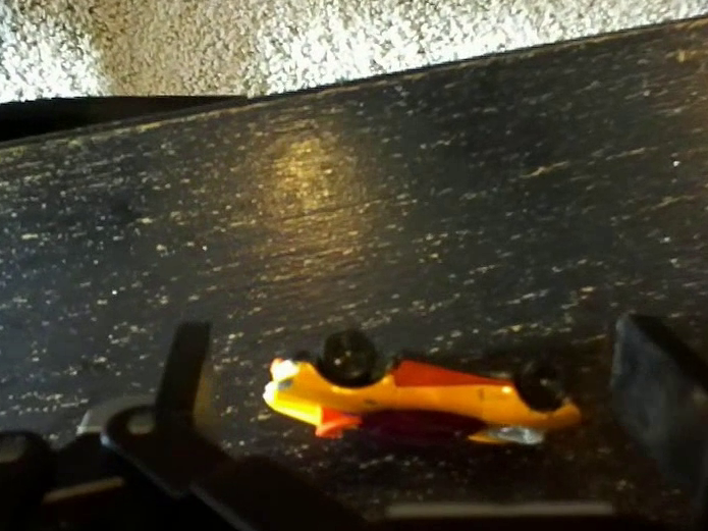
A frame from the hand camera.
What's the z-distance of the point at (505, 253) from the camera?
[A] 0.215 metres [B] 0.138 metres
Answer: [A]
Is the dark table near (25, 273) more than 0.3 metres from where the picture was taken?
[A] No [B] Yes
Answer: [A]
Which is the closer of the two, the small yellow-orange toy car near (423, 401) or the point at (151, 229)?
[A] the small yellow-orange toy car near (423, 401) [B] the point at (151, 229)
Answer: [A]
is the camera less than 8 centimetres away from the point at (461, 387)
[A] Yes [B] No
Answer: [B]
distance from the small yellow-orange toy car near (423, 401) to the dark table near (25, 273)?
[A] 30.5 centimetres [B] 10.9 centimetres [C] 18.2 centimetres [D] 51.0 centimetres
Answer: [B]
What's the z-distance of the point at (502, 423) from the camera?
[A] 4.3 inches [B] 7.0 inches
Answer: [B]
